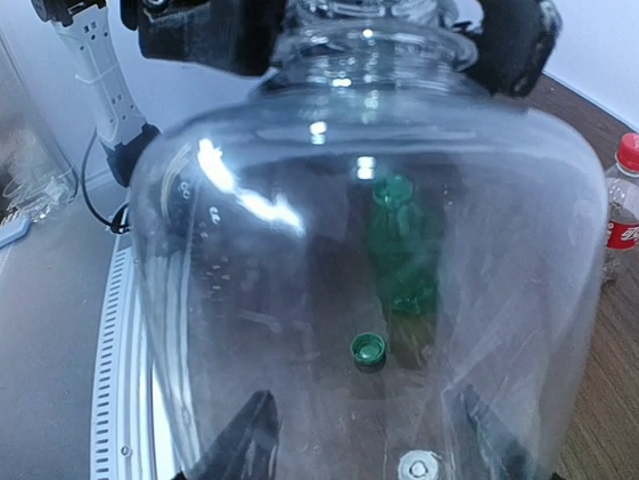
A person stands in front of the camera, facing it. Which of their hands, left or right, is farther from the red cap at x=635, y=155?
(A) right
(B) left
(A) right
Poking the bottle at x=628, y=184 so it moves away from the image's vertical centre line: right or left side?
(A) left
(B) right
(A) left
